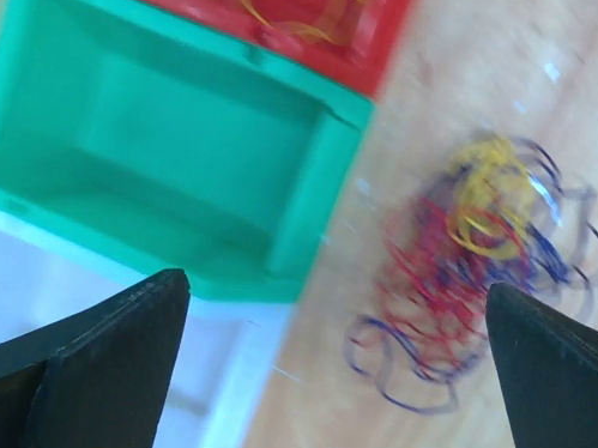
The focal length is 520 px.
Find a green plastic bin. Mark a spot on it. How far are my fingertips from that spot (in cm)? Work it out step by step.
Where the fingertips would meet: pixel (335, 286), depth ≈ 14.9 cm
Green plastic bin: pixel (164, 144), depth ≈ 32.3 cm
Forward = object depth - fingertip depth = 32.3 - 14.9 = 17.4 cm
Right of the fingertips ≈ -10.7 cm
Down from the fingertips ≈ -6.7 cm
Total distance = sqrt(forward^2 + right^2 + down^2) = sqrt(17.4^2 + (-10.7)^2 + (-6.7)^2) = 21.5 cm
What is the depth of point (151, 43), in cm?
30.8
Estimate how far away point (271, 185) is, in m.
0.32
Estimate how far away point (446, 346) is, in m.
0.32
